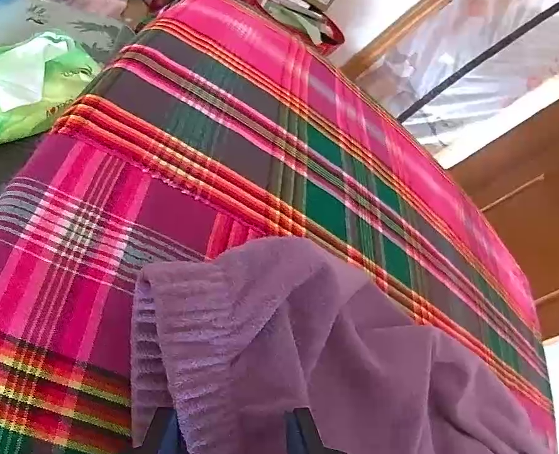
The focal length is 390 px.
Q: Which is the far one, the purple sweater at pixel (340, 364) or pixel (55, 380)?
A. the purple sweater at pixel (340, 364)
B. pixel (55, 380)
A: A.
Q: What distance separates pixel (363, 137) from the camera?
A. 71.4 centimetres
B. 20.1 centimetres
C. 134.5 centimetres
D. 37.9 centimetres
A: D.
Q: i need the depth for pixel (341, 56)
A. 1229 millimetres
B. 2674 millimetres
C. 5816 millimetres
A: A.
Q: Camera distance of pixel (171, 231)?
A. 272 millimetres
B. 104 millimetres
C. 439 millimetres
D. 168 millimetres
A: D.
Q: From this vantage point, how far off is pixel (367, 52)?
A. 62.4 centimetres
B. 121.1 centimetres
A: B.
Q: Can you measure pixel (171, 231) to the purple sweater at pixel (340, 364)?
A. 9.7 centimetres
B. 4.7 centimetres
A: A.
